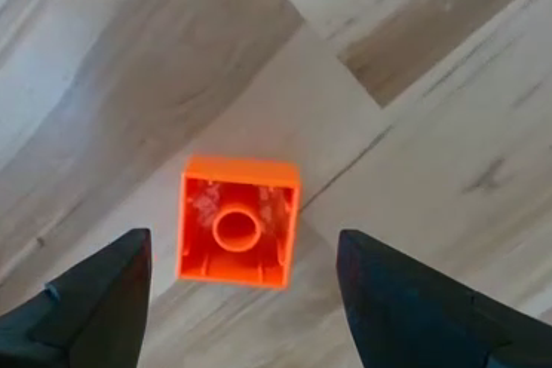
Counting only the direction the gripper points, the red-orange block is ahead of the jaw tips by 0.027 meters.
